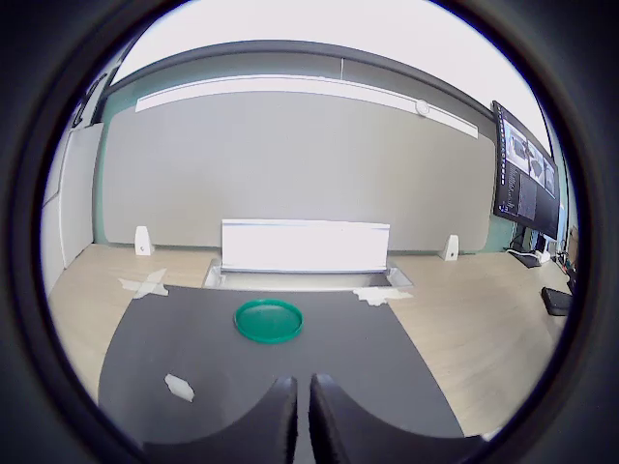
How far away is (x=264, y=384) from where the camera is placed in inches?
8.98

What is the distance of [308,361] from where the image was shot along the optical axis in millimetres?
269

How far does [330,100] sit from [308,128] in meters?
0.072

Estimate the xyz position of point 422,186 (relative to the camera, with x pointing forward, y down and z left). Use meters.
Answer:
(0.521, -0.112, -0.229)

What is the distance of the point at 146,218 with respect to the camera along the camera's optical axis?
45.1 cm

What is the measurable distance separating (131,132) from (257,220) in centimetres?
36.4

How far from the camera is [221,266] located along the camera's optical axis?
479 millimetres

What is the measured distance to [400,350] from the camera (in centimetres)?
28.8

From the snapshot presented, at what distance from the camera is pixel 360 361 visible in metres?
0.272

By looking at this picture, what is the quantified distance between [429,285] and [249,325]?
32.5cm

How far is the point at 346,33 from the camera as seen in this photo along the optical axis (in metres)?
0.384

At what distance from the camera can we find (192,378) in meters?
0.211

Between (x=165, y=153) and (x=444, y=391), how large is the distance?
0.579m

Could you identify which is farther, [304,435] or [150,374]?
[150,374]

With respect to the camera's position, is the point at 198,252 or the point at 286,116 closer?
the point at 286,116

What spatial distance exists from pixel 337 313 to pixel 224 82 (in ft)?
1.455

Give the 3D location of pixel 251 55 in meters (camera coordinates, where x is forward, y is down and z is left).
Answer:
(0.398, -0.373, 0.122)

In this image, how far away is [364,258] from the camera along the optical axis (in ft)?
1.725

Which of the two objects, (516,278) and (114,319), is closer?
(114,319)

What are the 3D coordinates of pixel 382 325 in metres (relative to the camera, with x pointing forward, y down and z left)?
(0.340, 0.114, -0.093)

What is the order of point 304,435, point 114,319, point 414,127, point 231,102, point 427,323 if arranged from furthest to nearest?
point 414,127 > point 231,102 > point 427,323 > point 114,319 > point 304,435

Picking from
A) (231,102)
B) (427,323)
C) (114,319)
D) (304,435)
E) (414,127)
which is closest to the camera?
(304,435)

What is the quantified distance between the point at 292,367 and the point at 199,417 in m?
0.128
